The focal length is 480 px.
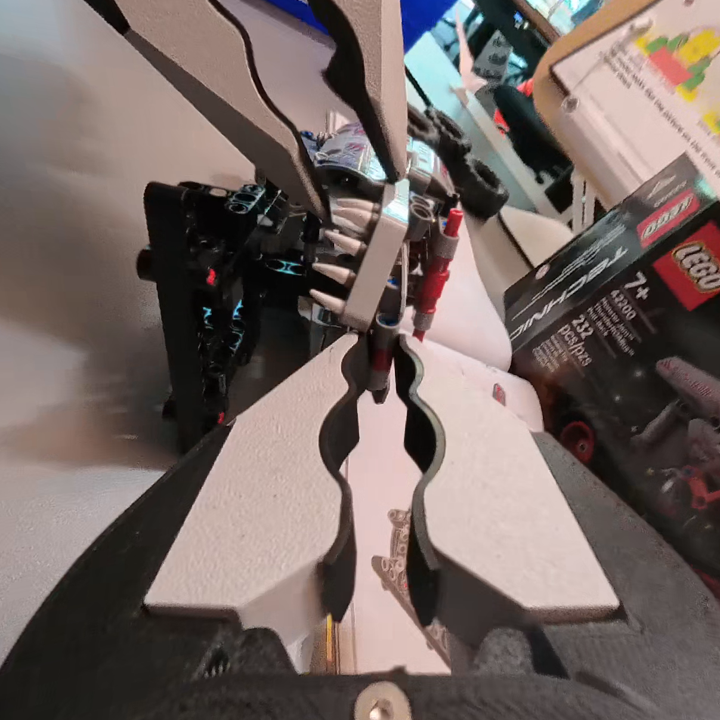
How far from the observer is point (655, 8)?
37.2 cm

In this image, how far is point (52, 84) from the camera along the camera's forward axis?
0.717 feet

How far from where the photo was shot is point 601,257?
0.903 ft

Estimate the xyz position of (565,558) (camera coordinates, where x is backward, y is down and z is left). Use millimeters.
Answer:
(-67, 29, -30)

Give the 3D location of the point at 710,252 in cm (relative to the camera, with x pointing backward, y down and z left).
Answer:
(-21.8, -4.9, -16.3)

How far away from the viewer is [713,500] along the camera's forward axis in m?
0.22

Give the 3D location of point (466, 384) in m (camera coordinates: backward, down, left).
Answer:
(-0.107, 0.006, -0.024)

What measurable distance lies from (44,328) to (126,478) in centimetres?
5.5

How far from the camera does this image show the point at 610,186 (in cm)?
34.7

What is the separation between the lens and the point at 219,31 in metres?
0.12

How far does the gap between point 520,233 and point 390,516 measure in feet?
1.16

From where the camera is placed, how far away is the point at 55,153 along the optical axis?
19.8 cm

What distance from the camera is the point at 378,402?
0.492 ft

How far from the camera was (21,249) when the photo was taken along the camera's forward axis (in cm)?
16.7
